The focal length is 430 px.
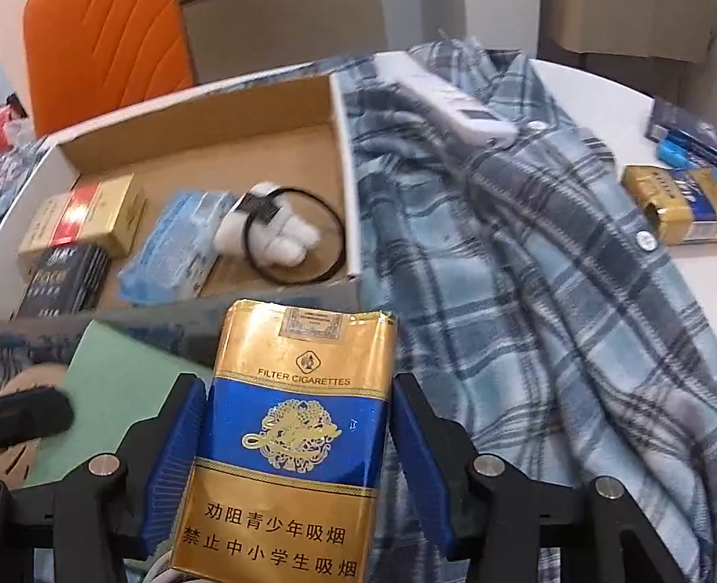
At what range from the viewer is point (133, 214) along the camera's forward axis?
24.8 centimetres

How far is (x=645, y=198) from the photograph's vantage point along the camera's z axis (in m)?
0.20

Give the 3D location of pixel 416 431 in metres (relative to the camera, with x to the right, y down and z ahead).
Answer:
(0.014, 0.032, 0.094)

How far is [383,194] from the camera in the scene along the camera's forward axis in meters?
0.24

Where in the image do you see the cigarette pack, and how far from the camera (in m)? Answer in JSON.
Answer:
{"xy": [288, 457], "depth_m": 0.104}

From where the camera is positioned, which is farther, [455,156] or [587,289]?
[455,156]

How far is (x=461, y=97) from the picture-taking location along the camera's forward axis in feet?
0.88

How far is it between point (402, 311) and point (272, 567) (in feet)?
0.43

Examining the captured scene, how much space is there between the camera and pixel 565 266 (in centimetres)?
18.4

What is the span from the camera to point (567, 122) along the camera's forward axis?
27.1cm

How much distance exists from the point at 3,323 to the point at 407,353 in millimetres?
209

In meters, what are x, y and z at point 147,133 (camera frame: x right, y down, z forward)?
(-0.160, -0.122, 0.283)

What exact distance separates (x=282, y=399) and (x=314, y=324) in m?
0.02

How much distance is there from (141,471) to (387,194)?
203mm

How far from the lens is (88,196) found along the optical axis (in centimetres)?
24.4

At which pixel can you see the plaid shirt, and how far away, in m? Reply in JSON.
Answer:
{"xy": [538, 331], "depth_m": 0.180}

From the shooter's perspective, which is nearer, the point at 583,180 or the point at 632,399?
the point at 632,399

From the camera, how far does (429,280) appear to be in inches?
7.99

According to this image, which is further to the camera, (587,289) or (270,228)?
(270,228)
